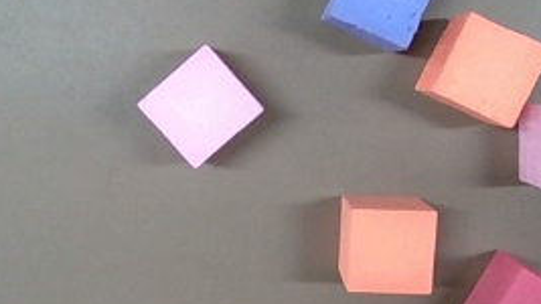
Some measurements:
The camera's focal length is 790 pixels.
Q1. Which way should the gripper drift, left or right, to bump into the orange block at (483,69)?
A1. right

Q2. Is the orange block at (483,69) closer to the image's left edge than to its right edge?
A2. no

